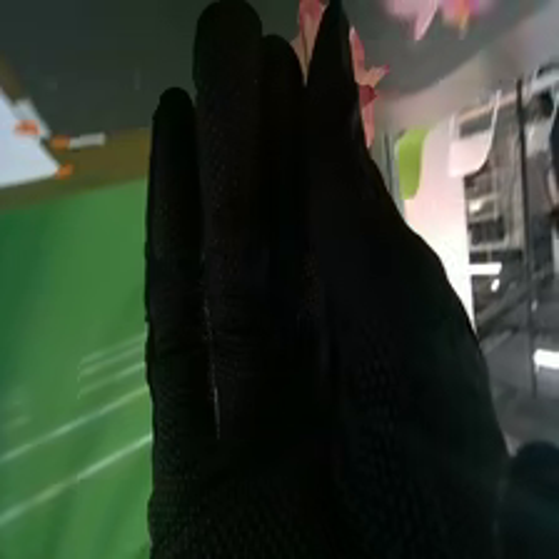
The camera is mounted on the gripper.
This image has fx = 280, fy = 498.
> Camera distance of the point at (86, 26)?
5.6 inches.
> Looking at this photo, what's the depth of the point at (138, 103)?
8.4 inches.
> I'd like the distance from the camera to the point at (398, 190).
116.7 inches.
> What is the distance between the point at (113, 73) and the point at (86, 26), measured point to point?
1.4 inches.
